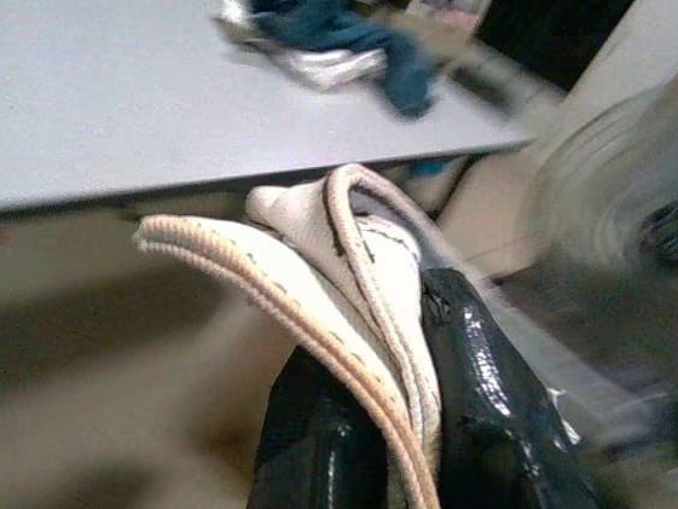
Give the range difference of point [120, 121] relative to the waistband at [359, 260]. Answer: About 15.7 inches.
Is point [397, 329] further away from the camera than point [330, 56]? (yes/no) Answer: No.
Is point [413, 350] farther from the camera than point [29, 114], or is it the other way around? Answer: Point [29, 114].
Where along the depth axis is point [487, 139], counting from the camera? Answer: About 32.0 inches.
What depth does the camera see point [451, 290] at? Answer: About 2.9 inches.
